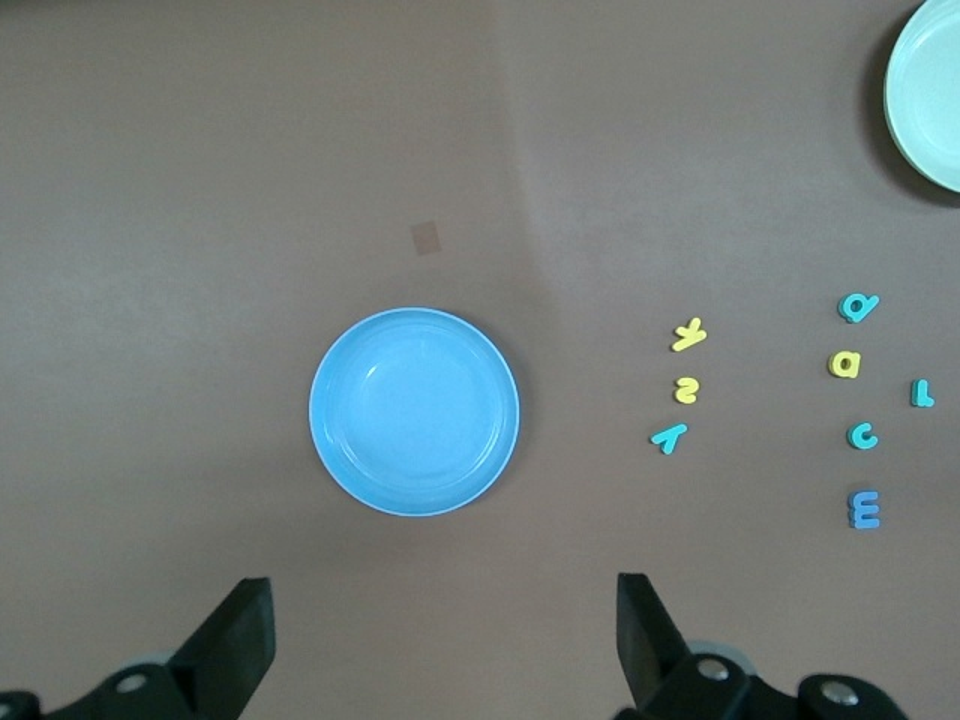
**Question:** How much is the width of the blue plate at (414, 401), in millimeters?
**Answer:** The blue plate at (414, 401): about 198 mm.

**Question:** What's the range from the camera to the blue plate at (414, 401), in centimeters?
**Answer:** It's roughly 57 cm from the lens.

